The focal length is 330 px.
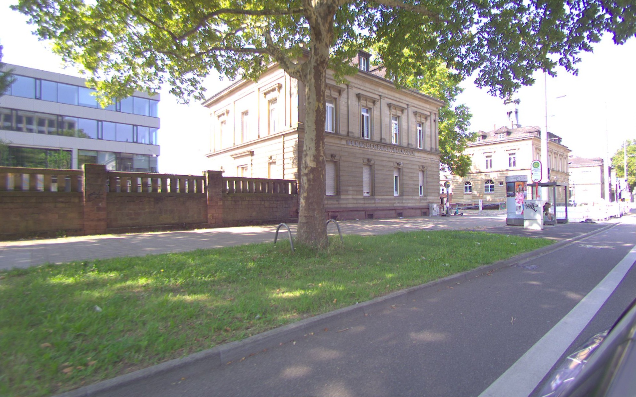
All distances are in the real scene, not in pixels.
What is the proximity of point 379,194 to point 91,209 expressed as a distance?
1708 centimetres

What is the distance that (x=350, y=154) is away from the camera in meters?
21.5

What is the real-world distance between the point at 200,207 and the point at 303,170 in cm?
841

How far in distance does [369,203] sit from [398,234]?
10.6 metres

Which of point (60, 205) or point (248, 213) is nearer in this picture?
point (60, 205)

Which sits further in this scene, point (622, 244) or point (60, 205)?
point (60, 205)

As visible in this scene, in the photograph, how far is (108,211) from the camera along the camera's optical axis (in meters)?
12.7

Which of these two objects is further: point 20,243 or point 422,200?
point 422,200

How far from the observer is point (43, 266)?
6.51 metres

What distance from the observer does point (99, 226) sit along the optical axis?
40.7ft

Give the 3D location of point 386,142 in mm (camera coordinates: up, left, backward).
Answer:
(3599, -5235, -23676)

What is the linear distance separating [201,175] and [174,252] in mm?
7388

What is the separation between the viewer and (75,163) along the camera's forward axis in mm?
39764

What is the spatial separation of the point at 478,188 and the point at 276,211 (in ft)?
149

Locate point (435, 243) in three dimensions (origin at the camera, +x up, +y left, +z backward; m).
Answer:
(-1.44, -3.69, -9.96)

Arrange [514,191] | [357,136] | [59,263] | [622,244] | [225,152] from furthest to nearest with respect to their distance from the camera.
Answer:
[225,152]
[357,136]
[514,191]
[622,244]
[59,263]

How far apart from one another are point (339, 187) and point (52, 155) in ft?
121

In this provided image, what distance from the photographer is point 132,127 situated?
145 feet

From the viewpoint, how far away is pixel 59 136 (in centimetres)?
3891

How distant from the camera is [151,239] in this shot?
10.9m

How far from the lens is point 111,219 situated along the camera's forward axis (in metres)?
12.8

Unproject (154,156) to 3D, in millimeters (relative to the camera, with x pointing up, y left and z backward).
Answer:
(5064, 22187, -45904)

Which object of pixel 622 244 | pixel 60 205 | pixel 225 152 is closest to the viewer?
pixel 622 244
